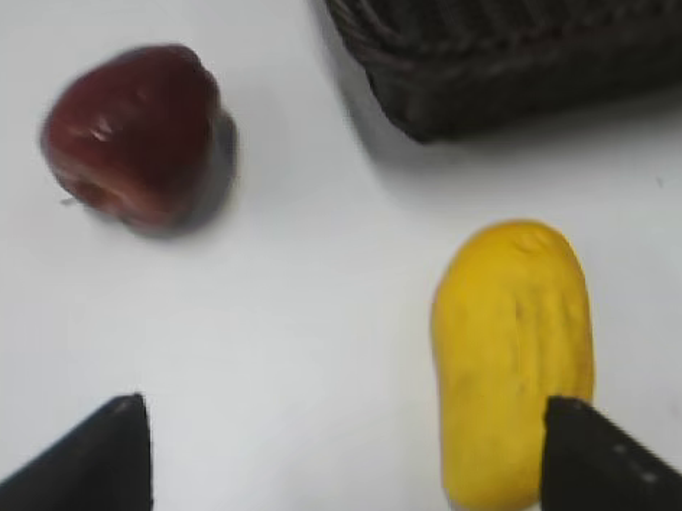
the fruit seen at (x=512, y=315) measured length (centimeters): 10.9
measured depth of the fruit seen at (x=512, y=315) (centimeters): 26.5
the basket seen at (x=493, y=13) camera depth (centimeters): 35.5
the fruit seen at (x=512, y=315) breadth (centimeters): 5.8
